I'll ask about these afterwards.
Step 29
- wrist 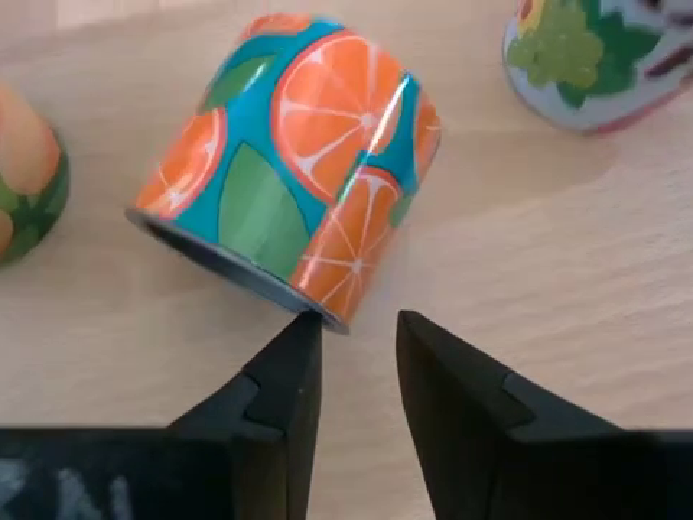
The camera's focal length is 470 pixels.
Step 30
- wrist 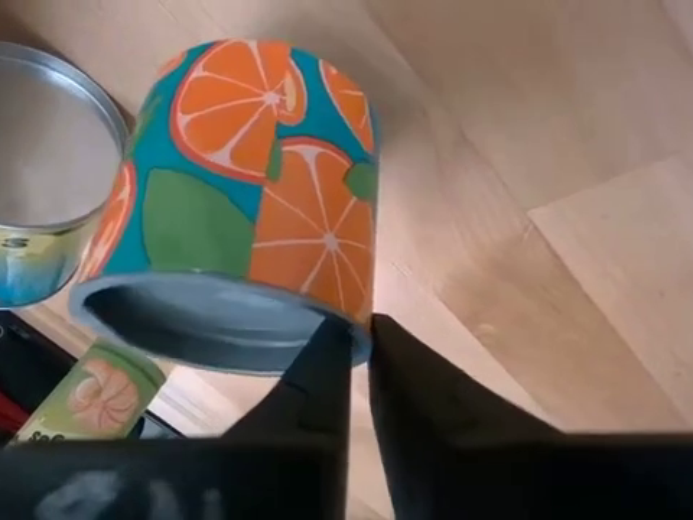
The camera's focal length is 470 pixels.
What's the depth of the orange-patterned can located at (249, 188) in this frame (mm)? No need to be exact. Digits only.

83

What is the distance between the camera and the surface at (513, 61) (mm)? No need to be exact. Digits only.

106

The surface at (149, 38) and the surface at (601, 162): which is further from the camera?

surface at (149, 38)

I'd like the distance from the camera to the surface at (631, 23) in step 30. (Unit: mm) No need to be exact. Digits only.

93

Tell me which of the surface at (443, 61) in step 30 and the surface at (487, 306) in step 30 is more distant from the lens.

surface at (487, 306) in step 30

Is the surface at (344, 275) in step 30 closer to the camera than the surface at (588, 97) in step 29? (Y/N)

Y

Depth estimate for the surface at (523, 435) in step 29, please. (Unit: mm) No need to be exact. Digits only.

58

